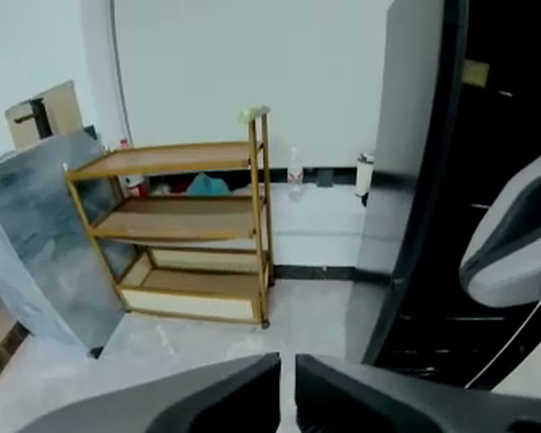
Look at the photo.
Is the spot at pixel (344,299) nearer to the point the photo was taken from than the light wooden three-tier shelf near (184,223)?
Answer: No
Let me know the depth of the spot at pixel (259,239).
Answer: 79.2 centimeters
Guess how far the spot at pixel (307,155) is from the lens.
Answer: 109.7 centimeters
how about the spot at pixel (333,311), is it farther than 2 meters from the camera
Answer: No
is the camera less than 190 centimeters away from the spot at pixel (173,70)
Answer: Yes
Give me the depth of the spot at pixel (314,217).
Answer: 103.5 centimeters
